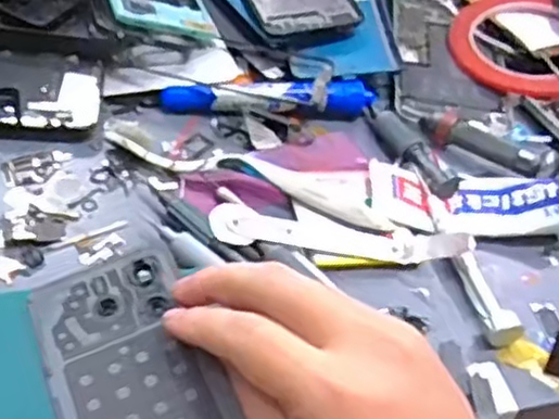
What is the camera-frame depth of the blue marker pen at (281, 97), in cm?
49.9
